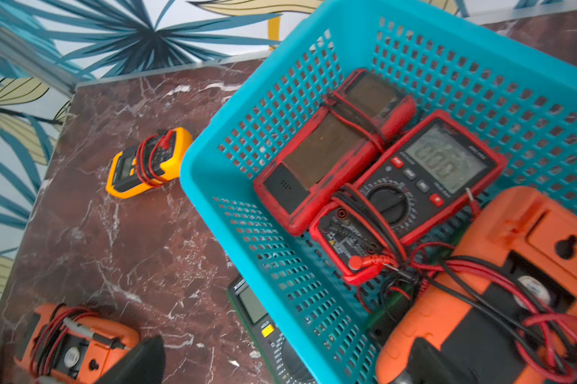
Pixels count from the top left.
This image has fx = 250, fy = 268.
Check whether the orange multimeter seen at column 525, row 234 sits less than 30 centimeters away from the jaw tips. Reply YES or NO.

YES

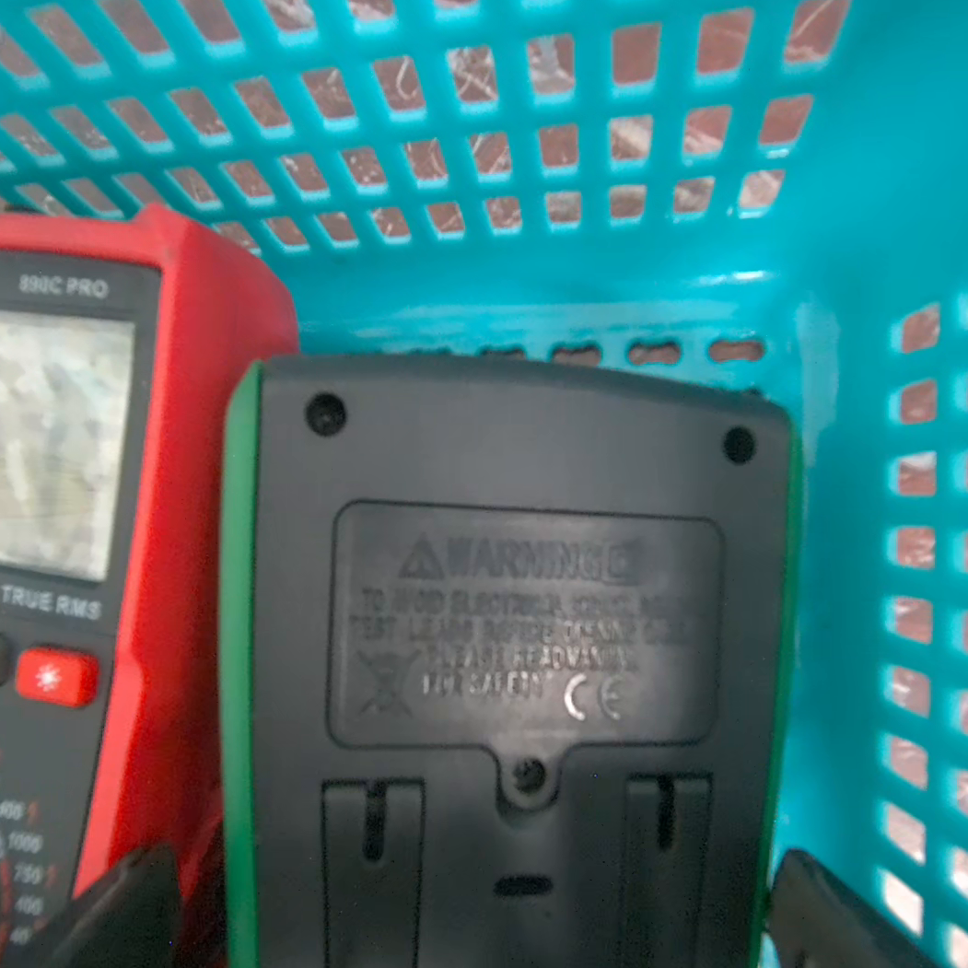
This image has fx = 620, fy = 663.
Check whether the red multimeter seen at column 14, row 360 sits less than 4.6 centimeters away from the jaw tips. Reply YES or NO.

NO

